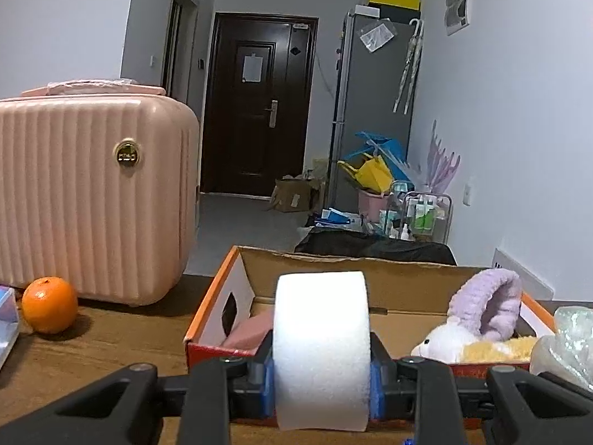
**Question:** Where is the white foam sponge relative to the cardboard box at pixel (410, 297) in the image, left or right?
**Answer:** Left

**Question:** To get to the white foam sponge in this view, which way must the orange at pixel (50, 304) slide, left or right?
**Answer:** Right

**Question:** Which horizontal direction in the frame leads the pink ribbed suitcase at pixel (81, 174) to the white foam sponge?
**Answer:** Right

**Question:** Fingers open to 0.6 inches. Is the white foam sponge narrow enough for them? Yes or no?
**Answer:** No

